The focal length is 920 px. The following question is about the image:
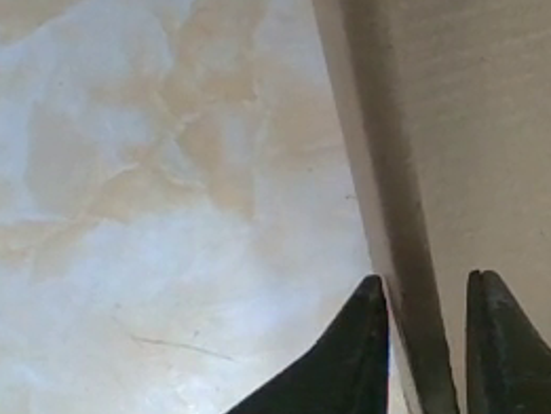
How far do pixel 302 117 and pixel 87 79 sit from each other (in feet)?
0.125

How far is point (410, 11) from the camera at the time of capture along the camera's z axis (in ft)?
0.524

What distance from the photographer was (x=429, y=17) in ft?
0.527

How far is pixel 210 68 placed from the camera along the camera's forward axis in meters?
0.165

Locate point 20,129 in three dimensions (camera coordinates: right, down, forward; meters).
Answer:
(-0.043, -0.014, 0.167)

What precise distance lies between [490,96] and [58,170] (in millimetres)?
80

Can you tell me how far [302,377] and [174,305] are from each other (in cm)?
8.9

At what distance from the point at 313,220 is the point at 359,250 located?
12 mm

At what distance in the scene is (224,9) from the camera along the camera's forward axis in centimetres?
16.0

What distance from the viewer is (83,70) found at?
16.3 cm

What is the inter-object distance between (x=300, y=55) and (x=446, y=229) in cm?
4.6

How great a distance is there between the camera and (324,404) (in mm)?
92

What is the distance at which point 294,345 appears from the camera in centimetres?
19.3

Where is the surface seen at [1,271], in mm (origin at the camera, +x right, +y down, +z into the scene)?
(-49, 12, 179)

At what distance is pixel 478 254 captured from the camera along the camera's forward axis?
18.4 cm

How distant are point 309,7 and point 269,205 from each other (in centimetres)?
3.9

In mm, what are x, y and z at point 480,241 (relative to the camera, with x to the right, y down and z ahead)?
(42, 7, 182)

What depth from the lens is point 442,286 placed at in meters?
0.186
